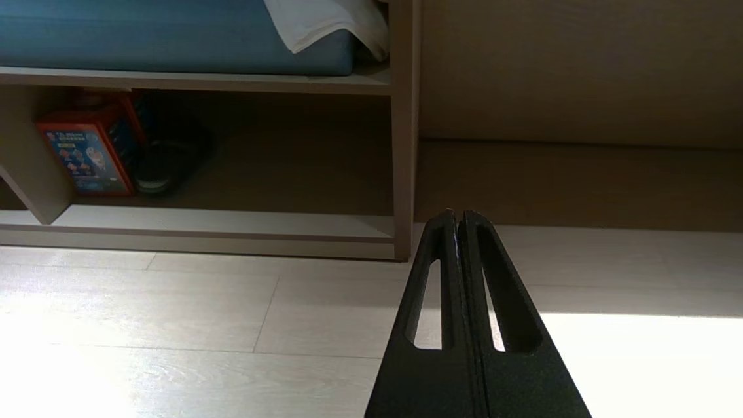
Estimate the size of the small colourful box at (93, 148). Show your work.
Physical span ≈ 19.7 cm
Edge pixels: (76, 109), (114, 195)
Apparent span = √((114 - 76)² + (195 - 109)²) = 94 px
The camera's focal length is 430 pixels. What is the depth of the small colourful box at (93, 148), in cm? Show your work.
Distance from the camera = focal length × physical span / apparent span = 430 × 19.7 / 94 = 90.1 cm
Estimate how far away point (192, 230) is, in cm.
94.3
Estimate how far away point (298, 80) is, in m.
0.698
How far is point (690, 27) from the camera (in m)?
1.085
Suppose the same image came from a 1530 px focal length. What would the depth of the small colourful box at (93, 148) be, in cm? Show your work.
Distance from the camera = focal length × physical span / apparent span = 1530 × 19.7 / 94 = 320.6 cm
